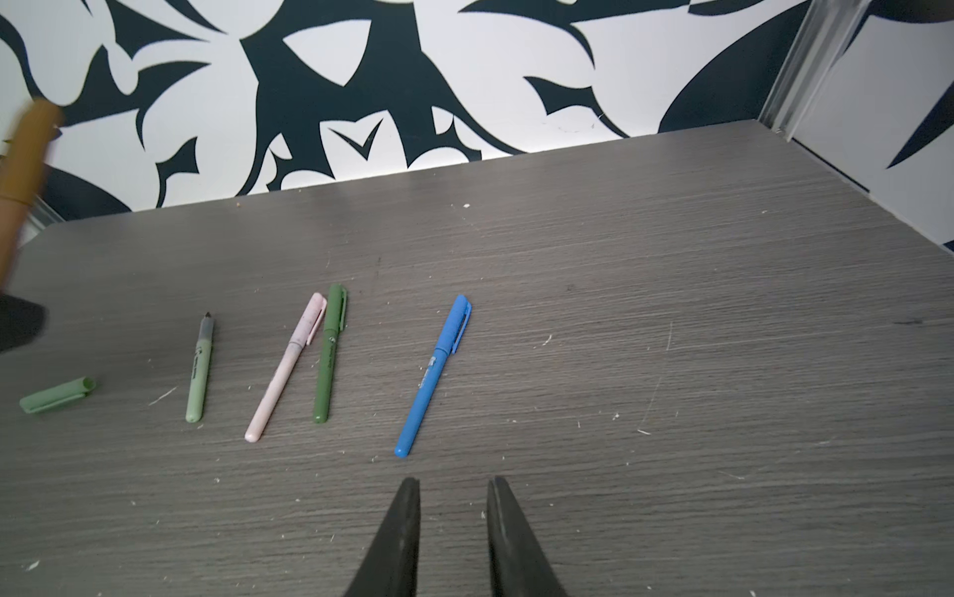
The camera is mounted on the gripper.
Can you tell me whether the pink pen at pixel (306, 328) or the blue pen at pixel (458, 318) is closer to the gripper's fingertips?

blue pen

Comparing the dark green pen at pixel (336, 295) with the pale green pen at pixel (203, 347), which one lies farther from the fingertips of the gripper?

pale green pen

